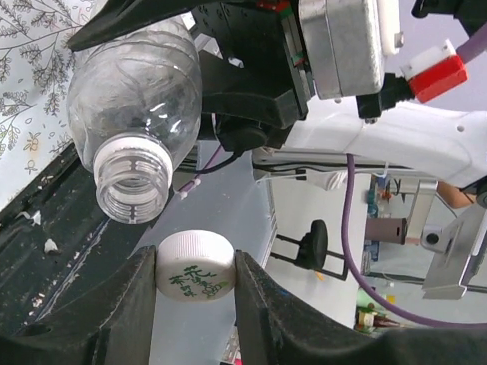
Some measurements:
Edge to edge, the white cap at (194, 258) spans twenty-six millimetres.
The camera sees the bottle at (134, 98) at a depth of one hundred sixty-two millimetres.
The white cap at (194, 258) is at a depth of one hundred twenty-nine millimetres.
